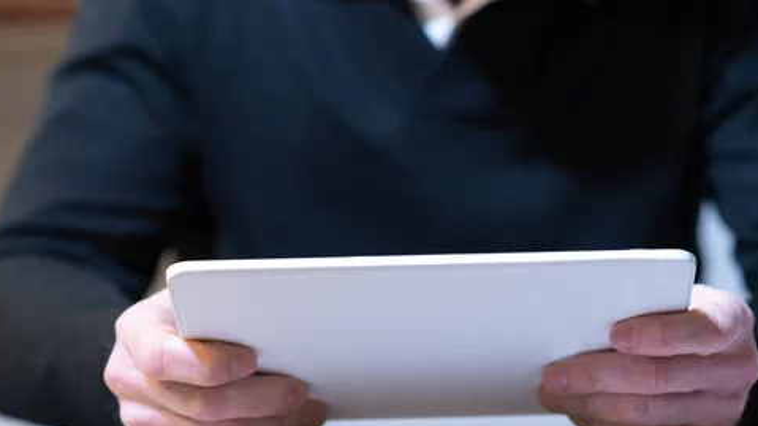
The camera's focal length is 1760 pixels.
> How far are the white tablet at (424, 322) and pixel (644, 410) from each other? Answer in a sentence.
A string stretched from the white tablet at (424, 322) to pixel (644, 410) would measure 134 mm.
> If I'm looking through this camera, how far away is the white tablet at (424, 322)? Answer in a sentence.
The camera is separated from the white tablet at (424, 322) by 828 mm.
> Would you say pixel (247, 141) lies more than 700 mm from where the camera is?
yes
> Camera-wise, pixel (325, 103) or pixel (644, 410), which is closer? Answer in a sentence.
Between pixel (325, 103) and pixel (644, 410), the lens is nearest to pixel (644, 410).
